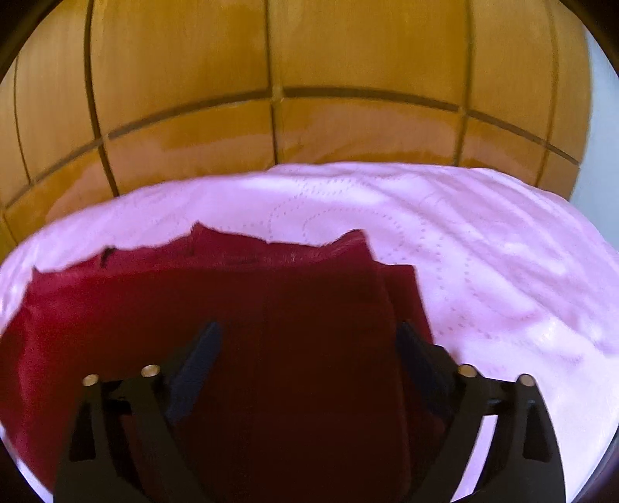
[request] Are the camera and the surface at (372, 269) separated by more than 400 mm? Return a boolean.
[reply] false
[request] How far does the surface at (424, 367) lie from the point of view of this shot? A rough figure will do. Tell me briefly.
[reply] Maybe 80 mm.
[request] please estimate depth for the surface at (346, 228)
A rough figure will do. Tell me briefly.
[reply] 240 mm from the camera.
[request] Estimate how far from the lens the surface at (217, 211) is. A rough figure will do. Tell me briefly.
[reply] Its depth is about 277 mm.
[request] Is the surface at (203, 219) more in the foreground than the surface at (154, 389)? Return a boolean.
[reply] false
[request] Is the surface at (315, 388) less than 60 mm out from the lens? Return a boolean.
[reply] false
[request] distance the surface at (203, 219) and the surface at (372, 269)
A rough figure will do. Tell me briefly.
[reply] About 207 mm, straight-line.
